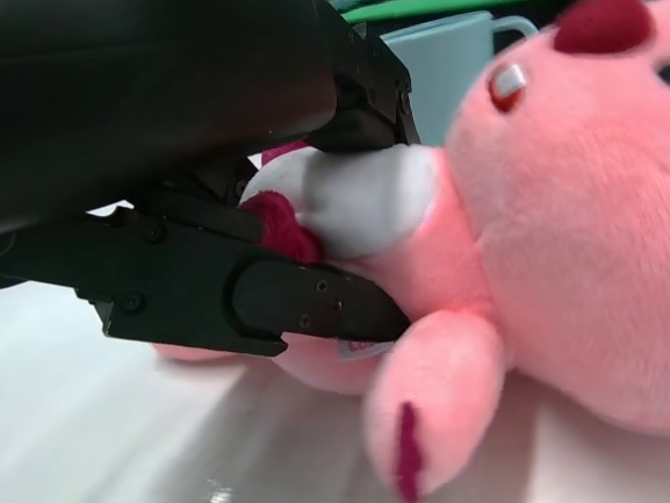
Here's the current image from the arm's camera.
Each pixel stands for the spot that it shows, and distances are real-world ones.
The distance separating the spot at (89, 390) and the spot at (292, 215) is roughly 6 inches.
The distance separating the spot at (230, 38) and the spot at (159, 301) is roughly 2 inches.
The distance separating the spot at (344, 426) and the spot at (91, 363) is roughly 6 inches.
The spot at (89, 390) is more remote from the camera than the spot at (292, 215) by 3 inches.
Of the spot at (91, 363) and the spot at (230, 38), the one nearer the lens is the spot at (230, 38).
